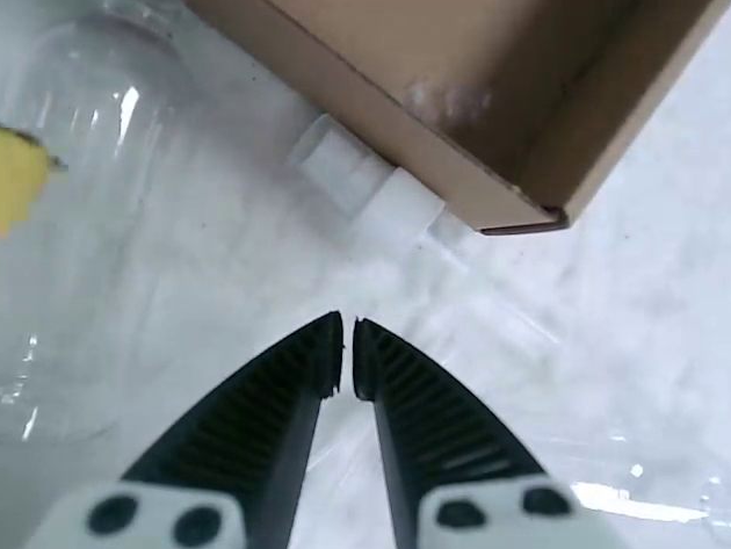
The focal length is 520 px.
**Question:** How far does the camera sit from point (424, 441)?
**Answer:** about 9.6 cm

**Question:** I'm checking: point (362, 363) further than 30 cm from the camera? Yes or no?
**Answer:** no

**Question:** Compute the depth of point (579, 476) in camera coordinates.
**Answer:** about 18.6 cm

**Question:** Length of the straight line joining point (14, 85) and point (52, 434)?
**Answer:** about 10.0 cm

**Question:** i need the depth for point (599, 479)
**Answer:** about 18.7 cm

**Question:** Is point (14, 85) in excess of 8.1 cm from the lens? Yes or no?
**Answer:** yes

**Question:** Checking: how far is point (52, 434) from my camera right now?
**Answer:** about 15.2 cm

